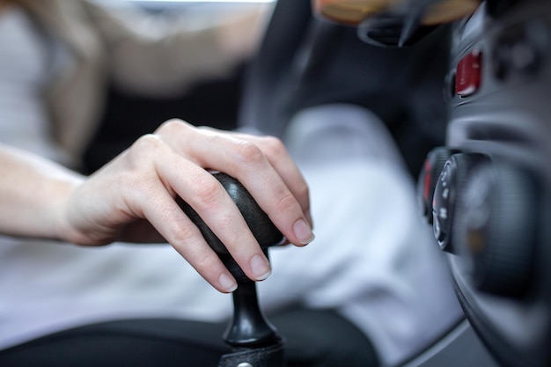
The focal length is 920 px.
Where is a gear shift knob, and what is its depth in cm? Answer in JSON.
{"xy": [246, 290], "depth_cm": 53.1}
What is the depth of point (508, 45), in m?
0.420
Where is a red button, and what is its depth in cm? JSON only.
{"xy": [468, 74], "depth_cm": 47.2}
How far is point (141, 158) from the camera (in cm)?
53.3
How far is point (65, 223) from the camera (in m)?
0.595
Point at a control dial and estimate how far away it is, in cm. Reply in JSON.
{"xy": [499, 227], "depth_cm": 37.4}
